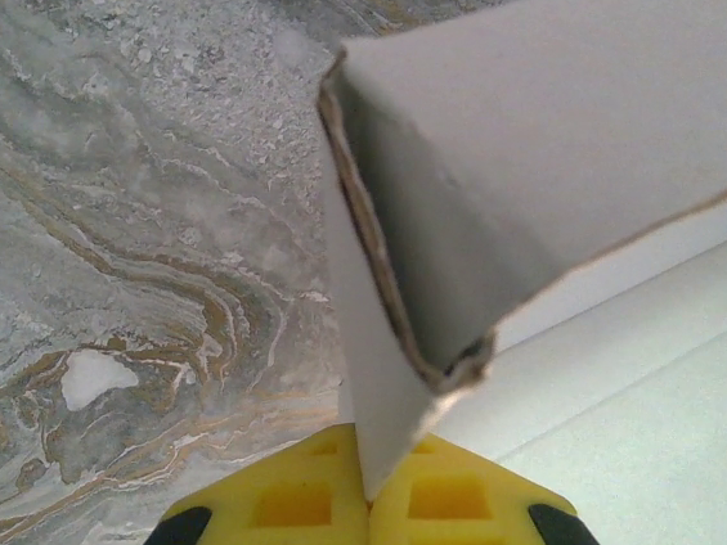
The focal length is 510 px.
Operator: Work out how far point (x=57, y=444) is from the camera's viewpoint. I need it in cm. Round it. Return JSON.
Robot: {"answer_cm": 16}
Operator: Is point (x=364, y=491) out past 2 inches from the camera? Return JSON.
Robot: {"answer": true}
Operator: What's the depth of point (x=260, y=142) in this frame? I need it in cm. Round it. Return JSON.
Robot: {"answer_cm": 17}
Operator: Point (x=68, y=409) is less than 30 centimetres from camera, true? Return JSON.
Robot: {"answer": true}
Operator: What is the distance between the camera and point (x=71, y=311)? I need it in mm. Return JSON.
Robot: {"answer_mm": 154}
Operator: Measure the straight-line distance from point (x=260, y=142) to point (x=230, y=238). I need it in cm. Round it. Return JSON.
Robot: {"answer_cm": 3}
